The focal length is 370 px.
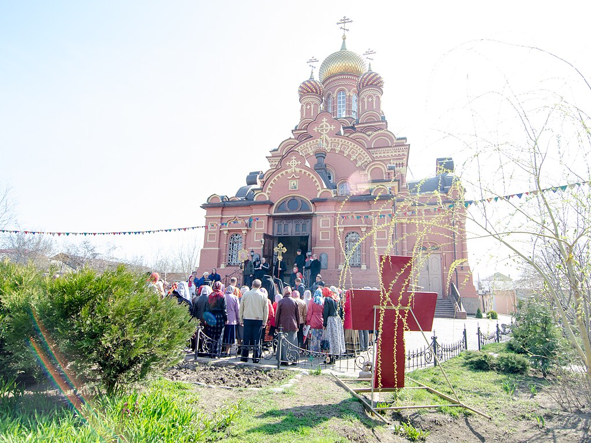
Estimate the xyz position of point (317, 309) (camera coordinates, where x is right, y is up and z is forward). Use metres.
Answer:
(0.54, -2.09, 8.72)

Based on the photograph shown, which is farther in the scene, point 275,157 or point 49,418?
point 275,157

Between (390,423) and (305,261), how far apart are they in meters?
13.8

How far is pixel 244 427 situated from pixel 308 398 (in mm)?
1422

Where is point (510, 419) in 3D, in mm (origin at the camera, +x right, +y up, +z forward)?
(2745, -2531, 4594)

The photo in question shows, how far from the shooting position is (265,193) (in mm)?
21057

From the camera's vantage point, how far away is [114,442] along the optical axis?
3130 mm

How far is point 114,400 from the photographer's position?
3.75m

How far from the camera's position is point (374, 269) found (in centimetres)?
1823

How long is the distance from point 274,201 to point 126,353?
675 inches

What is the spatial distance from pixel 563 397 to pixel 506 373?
6.42ft

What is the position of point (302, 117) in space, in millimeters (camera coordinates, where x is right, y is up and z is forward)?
(625, 8348, 29533)

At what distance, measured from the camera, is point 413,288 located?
4641mm

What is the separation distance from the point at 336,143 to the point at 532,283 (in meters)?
16.8

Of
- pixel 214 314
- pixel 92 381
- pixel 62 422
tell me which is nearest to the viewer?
pixel 62 422

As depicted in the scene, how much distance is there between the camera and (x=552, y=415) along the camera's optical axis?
466 centimetres

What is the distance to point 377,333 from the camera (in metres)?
5.96

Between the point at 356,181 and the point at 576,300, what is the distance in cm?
2024

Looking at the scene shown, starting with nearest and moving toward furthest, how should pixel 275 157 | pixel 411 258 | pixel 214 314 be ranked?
pixel 411 258, pixel 214 314, pixel 275 157

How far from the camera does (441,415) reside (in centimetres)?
464

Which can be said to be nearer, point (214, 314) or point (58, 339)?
point (58, 339)

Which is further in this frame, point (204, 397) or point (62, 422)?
point (204, 397)

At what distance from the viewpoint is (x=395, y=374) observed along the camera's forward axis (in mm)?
5215
